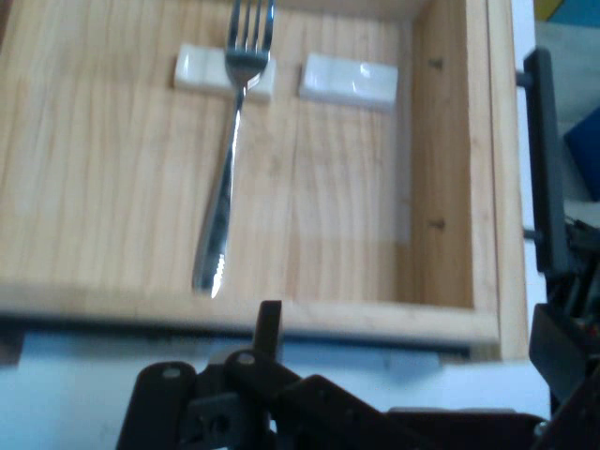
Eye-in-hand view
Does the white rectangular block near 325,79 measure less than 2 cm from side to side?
no
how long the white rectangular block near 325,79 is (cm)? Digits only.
7.2
